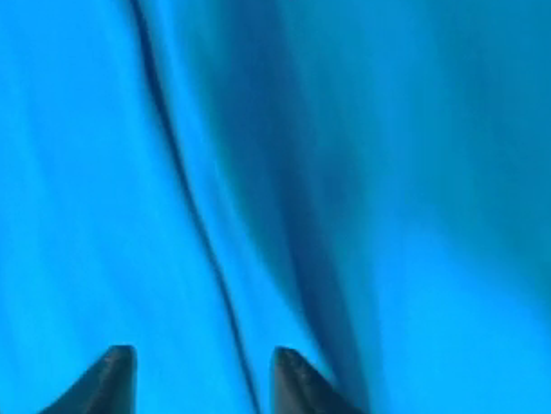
**what's the real distance point (141, 150) to point (380, 187)
Give it in m. Digits only.**
0.066

**Distance of point (315, 31) relative to point (8, 179), in m? Digits only.**
0.114

**Is point (394, 313) more in the foreground than point (8, 179)? (yes/no)**
Yes.

